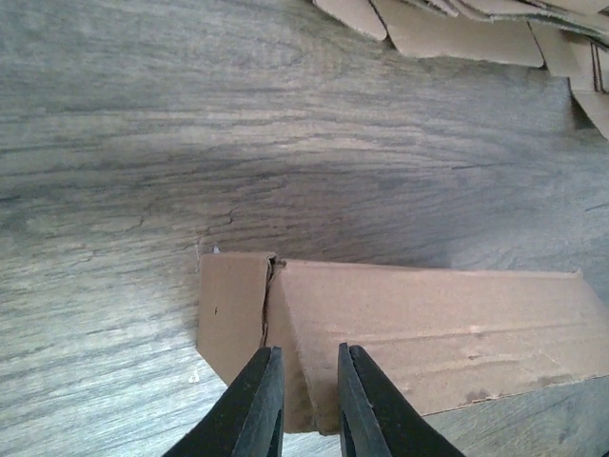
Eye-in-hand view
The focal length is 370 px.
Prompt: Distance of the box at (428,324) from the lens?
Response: 12.7 centimeters

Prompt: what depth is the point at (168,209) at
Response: 18.9 centimeters

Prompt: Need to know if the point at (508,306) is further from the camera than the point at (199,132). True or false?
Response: False

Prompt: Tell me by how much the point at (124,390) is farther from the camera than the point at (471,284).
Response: 2.4 centimeters

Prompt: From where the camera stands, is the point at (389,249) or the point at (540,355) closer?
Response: The point at (540,355)

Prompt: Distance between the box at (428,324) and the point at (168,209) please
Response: 13.5 centimeters

